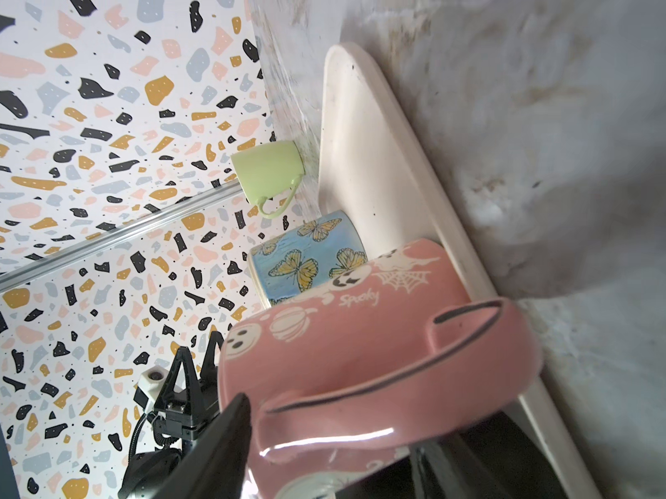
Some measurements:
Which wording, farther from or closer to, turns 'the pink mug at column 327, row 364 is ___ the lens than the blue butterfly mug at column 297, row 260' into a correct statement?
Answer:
closer to
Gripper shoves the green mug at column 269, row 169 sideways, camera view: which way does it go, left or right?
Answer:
left
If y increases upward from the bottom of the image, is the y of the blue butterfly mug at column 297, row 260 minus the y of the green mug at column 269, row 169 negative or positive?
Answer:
negative
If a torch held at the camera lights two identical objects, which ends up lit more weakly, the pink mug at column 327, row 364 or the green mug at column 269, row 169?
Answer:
the green mug
